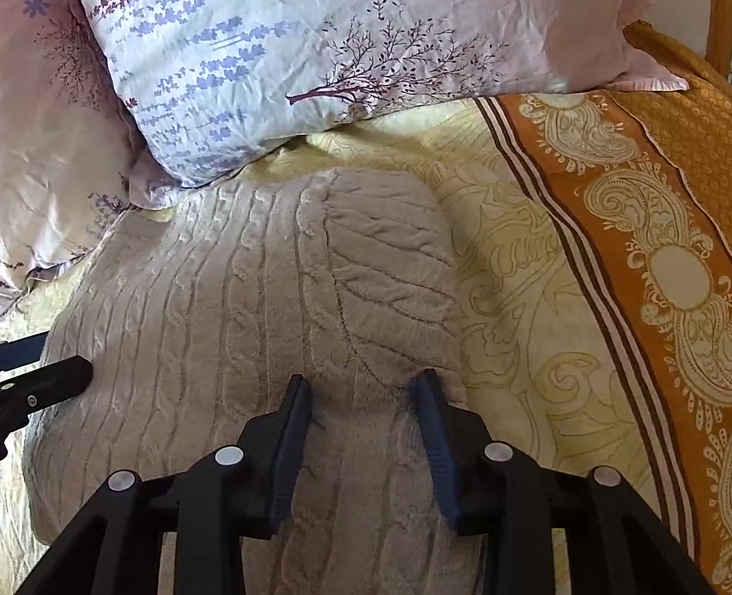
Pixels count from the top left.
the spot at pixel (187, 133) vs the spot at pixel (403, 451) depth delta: 129 millimetres
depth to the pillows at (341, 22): 161 millimetres
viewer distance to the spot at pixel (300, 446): 91 millimetres
